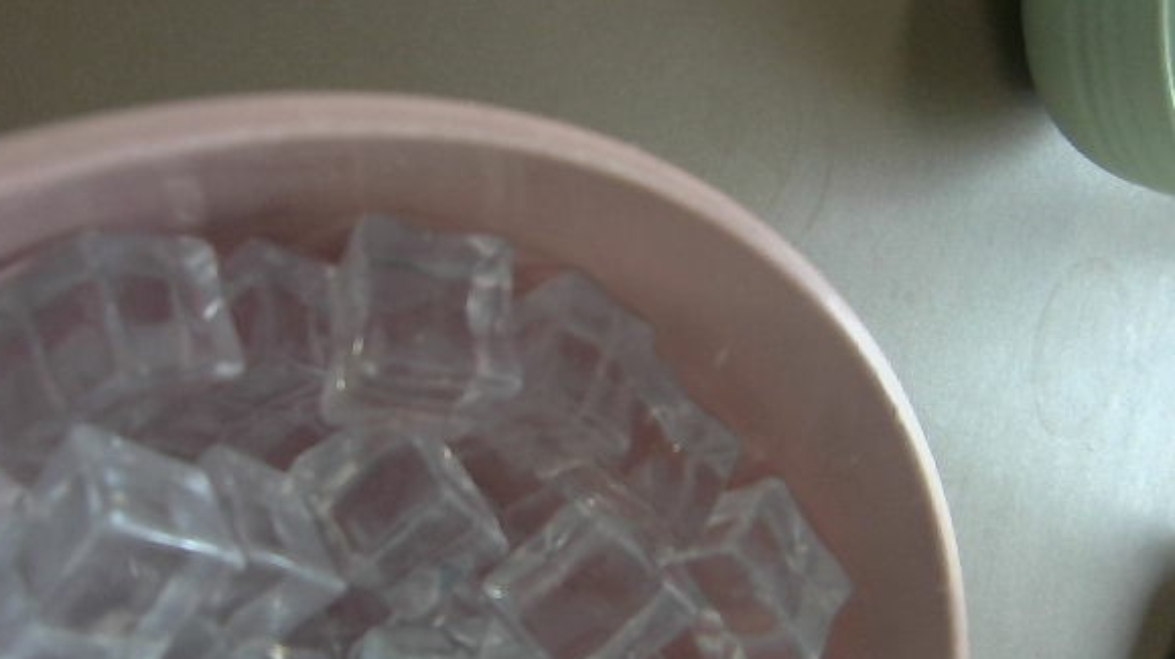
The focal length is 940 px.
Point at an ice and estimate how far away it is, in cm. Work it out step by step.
Position in the image: (86, 587)
Endpoints: (23, 514), (176, 635)
Size in the image = sqrt((176 - 23)^2 + (635 - 514)^2) = 195 px
Real size: about 2.7 cm
Depth = focal length * real size / size in the image = 940 * 2.7 / 195 = 13.0 cm
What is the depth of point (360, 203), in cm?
17.8
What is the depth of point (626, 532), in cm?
17.4
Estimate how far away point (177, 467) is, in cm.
13.9
